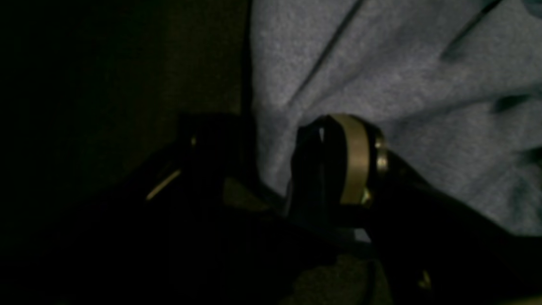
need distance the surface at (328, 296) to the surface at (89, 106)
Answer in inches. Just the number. 8.0
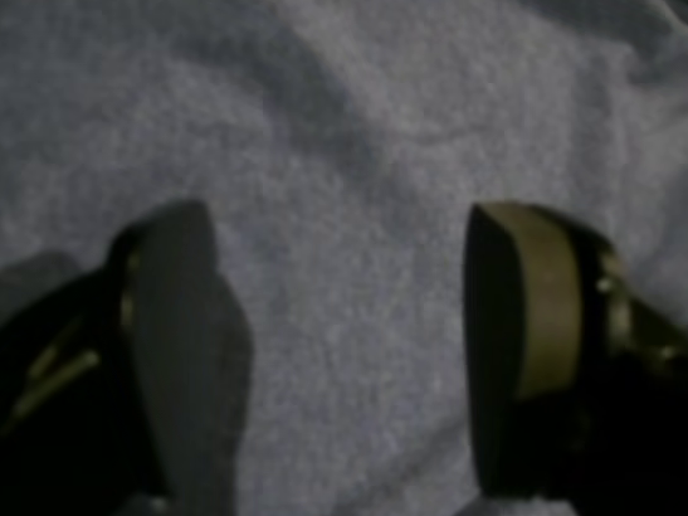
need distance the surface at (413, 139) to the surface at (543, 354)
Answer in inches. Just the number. 5.5
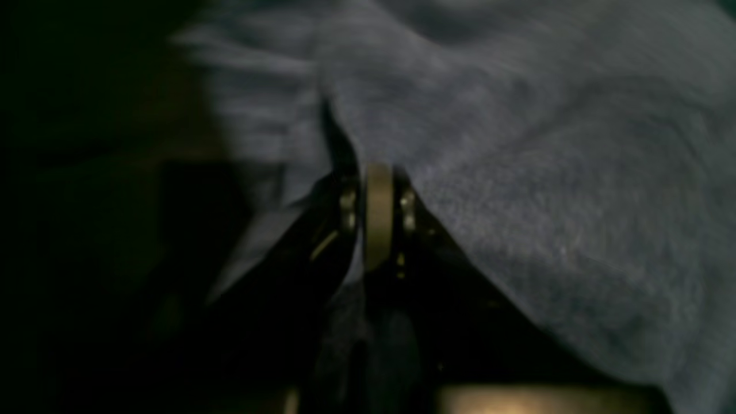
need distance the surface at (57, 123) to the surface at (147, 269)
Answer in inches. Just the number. 2.4
